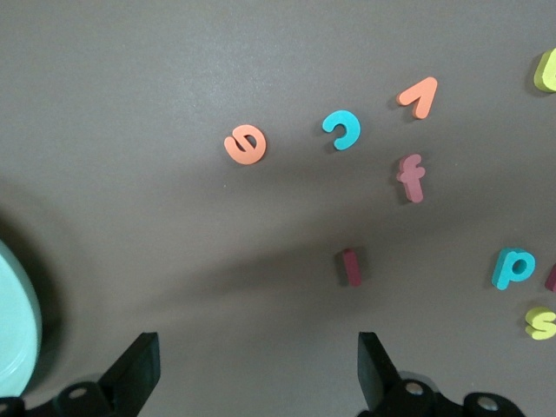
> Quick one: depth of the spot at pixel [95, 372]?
The spot at pixel [95, 372] sits about 26.6 cm away.
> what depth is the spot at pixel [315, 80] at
Around 21.6 cm.
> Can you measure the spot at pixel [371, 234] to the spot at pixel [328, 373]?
It comes to 12.1 cm.
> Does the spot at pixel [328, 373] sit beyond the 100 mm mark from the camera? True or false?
True
